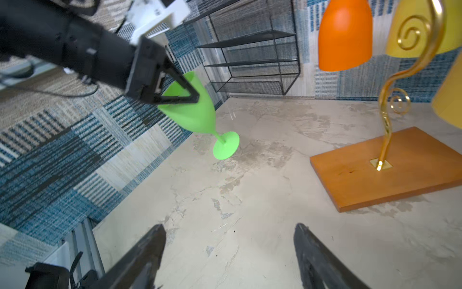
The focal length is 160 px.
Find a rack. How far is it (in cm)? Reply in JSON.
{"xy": [242, 20], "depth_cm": 58.0}
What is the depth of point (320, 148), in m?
0.405
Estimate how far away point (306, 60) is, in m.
0.536
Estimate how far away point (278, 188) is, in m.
0.369
